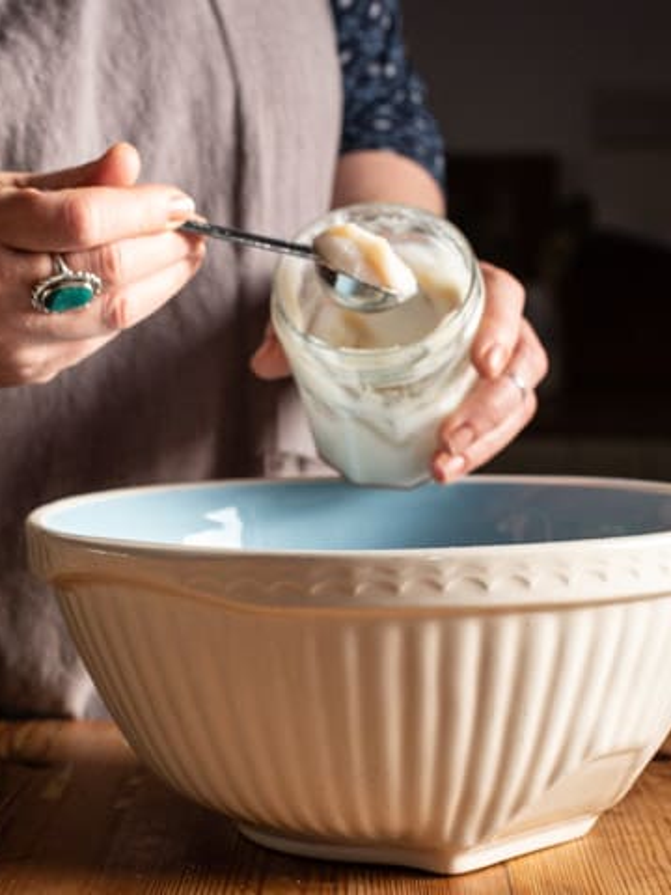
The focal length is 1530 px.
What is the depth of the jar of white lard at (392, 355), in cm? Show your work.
Edges: (376, 204), (376, 486)
Real size ≈ 13.2 cm
Apparent size = 486 - 204 = 282 px
Depth = focal length · real size / apparent size = 1530 · 13.2 / 282 = 71.6 cm
